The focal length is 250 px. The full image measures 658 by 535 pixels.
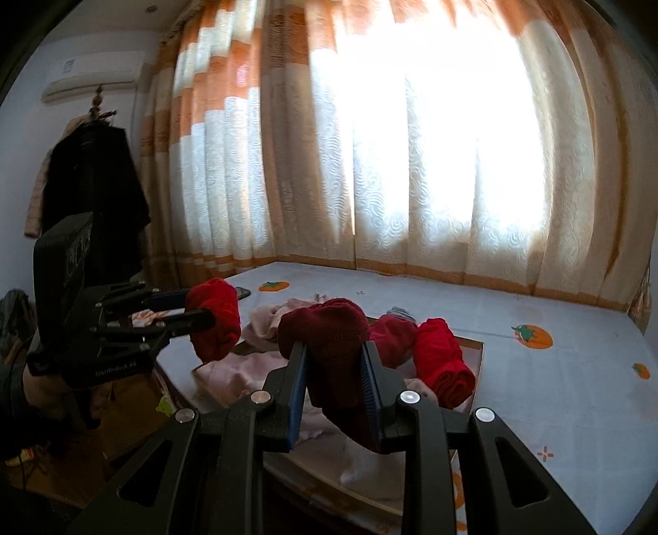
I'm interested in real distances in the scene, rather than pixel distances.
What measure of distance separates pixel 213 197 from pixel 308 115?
0.531m

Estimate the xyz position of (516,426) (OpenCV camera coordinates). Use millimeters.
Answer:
(189, 146, 175)

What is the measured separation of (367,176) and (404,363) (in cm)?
46.8

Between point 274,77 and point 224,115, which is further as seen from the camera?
point 224,115

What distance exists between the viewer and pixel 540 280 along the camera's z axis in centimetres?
42.9

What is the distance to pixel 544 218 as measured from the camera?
0.388 metres

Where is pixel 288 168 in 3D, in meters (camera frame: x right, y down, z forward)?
(-0.131, -0.356, 0.716)

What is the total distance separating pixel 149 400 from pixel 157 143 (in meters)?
1.529

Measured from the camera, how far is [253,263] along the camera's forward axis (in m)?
0.950

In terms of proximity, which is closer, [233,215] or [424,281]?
[424,281]

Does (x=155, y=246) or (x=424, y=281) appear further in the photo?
(x=155, y=246)

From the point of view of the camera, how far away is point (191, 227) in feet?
3.745

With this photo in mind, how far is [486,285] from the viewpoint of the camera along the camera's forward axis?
0.519 meters

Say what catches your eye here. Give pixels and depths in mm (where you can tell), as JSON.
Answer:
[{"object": "dark coat", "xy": [91, 184]}, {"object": "dark maroon rolled underwear", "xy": [329, 333], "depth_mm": 113}, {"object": "white bedsheet", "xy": [555, 391]}]

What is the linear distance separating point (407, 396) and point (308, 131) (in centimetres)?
74.3

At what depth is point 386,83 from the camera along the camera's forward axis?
0.461 m

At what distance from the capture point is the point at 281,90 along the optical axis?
0.614 m

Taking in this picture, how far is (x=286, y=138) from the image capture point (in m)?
0.684
